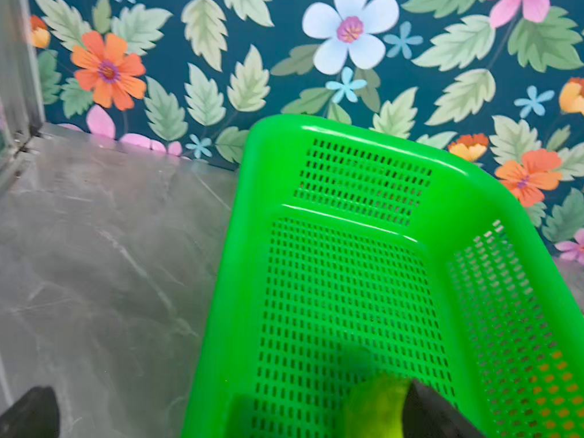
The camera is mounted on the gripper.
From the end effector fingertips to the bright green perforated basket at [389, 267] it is 349 millimeters.
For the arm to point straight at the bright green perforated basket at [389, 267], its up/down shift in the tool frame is 165 millimeters down.
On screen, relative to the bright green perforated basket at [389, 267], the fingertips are lower.
